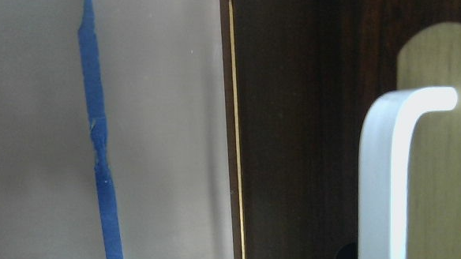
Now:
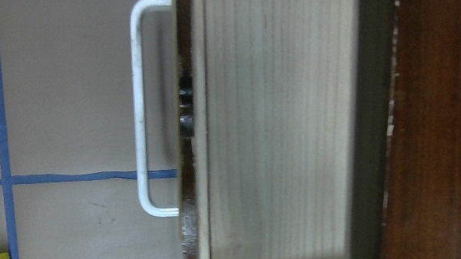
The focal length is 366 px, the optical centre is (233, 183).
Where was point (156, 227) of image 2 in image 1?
out of view
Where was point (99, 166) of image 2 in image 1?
out of view
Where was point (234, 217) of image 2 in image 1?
out of view
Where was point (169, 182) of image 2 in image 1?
out of view
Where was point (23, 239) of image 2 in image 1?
out of view
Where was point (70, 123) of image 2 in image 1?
out of view
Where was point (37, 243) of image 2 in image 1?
out of view
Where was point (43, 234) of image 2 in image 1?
out of view
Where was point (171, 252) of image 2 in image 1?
out of view
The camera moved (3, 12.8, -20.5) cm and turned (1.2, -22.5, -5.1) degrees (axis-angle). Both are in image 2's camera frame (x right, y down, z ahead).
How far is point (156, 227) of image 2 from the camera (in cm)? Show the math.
Same point in image 1: out of view, so can't triangulate
Depth ≈ 44.2 cm
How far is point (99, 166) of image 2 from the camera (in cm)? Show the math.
Same point in image 1: out of view, so can't triangulate
Depth ≈ 42.2 cm
